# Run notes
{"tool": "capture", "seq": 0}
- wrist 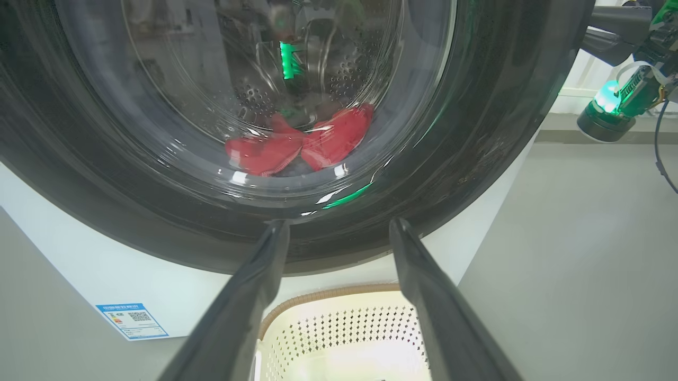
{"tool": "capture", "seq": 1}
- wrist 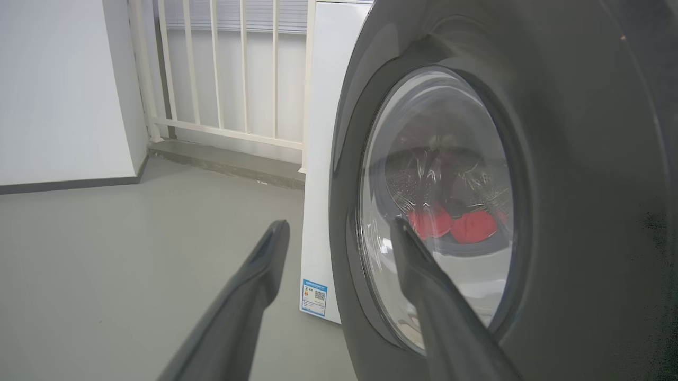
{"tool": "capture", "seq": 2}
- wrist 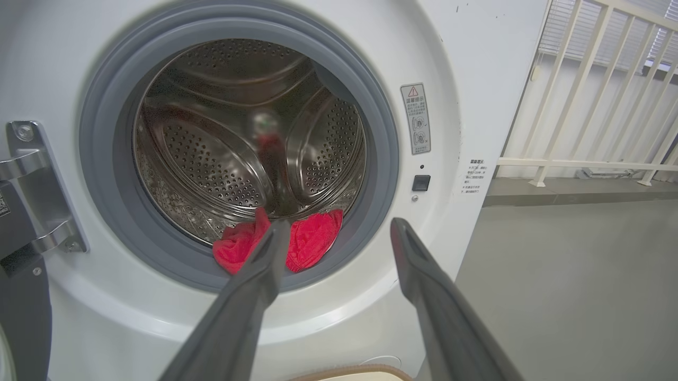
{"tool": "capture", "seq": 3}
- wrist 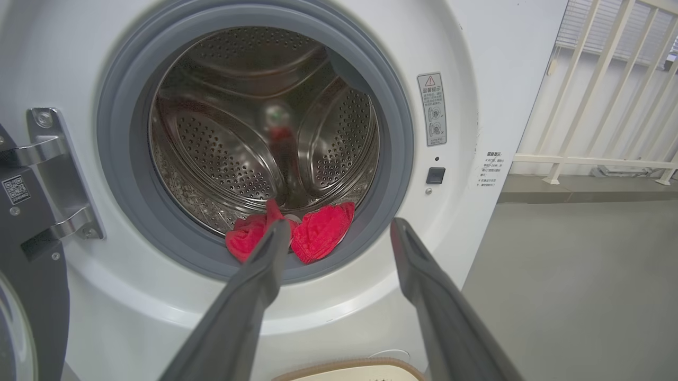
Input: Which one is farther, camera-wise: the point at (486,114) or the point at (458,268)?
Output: the point at (458,268)
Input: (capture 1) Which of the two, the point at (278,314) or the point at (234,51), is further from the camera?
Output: the point at (234,51)
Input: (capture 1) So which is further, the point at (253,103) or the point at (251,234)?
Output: the point at (253,103)
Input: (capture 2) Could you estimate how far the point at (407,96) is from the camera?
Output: 262 millimeters
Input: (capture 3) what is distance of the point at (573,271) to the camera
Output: 1040 millimeters
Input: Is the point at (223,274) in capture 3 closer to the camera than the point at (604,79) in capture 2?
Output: yes
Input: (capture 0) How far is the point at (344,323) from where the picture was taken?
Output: 397 millimeters
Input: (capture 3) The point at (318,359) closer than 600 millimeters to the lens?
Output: yes
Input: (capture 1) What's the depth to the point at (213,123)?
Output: 1326 millimeters
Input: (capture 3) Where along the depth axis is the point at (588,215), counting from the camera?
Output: 1454 millimeters
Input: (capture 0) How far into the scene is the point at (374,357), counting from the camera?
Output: 456 millimeters
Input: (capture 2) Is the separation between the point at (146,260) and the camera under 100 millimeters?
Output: no
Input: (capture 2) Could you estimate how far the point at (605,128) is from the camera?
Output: 1426 millimeters
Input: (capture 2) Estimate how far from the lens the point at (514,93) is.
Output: 250 millimeters
